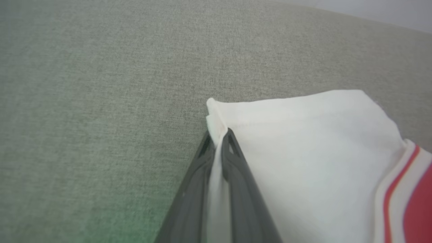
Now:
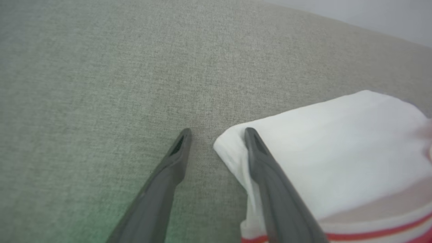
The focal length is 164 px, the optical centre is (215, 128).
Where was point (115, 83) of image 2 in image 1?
[132, 92]
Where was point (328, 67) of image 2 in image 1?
[341, 64]
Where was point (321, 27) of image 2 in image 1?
[331, 23]
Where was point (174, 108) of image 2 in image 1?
[191, 113]
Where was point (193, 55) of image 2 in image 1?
[206, 59]
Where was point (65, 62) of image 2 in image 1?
[83, 73]
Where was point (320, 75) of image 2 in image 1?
[334, 72]
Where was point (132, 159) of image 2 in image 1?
[153, 165]
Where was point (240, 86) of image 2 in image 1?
[254, 88]
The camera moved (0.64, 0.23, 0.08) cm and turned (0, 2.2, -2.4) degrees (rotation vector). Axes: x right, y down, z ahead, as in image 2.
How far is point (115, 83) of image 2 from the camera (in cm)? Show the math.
Match in image 1: (132, 92)
Lens distortion: small
Corrected for the turn = (132, 92) rotated by (0, -2.2, 2.4) degrees = (126, 88)
Parallax in x = 126 − 115 = 11 px
Pixels from centre = 126 − 215 = -89 px
Depth = (focal length × move right − pixels from centre × move ahead) / parallax = (164 × 0.64 − (-89) × 0.08) / 11 = (104.96 − (-7.12)) / 11 = 112.08 / 11 = 10.2 cm
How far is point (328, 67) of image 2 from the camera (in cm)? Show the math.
Match in image 1: (341, 64)
Lens distortion: small
Corrected for the turn = (341, 64) rotated by (0, -2.2, 2.4) degrees = (334, 71)
Parallax in x = 334 − 328 = 6 px, too small to triangulate
Depth by eye ≈ 14.2 cm
